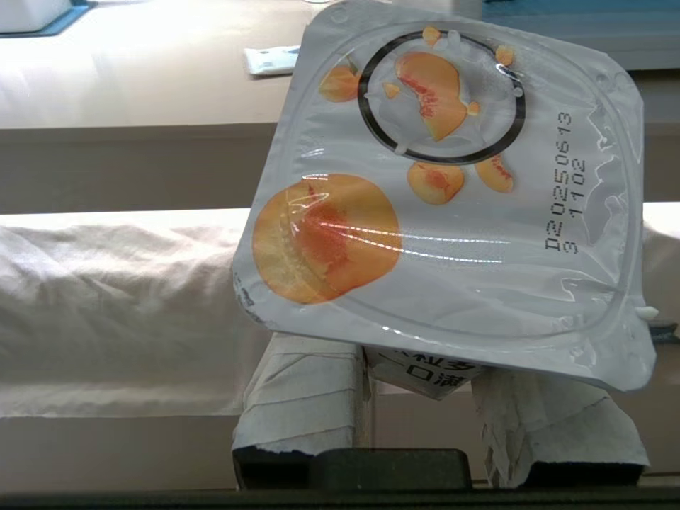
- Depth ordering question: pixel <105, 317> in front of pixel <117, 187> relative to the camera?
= no
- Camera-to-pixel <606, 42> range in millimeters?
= 469
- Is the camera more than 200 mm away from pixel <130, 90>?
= yes
